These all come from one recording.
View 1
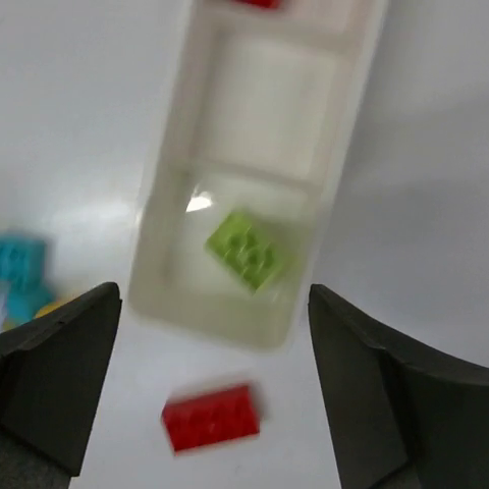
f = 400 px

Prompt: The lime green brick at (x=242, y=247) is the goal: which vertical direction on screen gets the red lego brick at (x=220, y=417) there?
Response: up

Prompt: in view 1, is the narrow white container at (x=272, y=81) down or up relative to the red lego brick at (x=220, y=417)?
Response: up

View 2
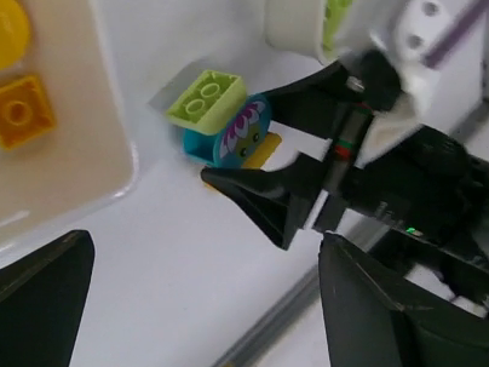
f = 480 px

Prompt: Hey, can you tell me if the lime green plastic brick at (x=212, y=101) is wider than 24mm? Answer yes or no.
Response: yes

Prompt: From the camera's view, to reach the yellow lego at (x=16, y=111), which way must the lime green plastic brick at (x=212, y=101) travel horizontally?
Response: left

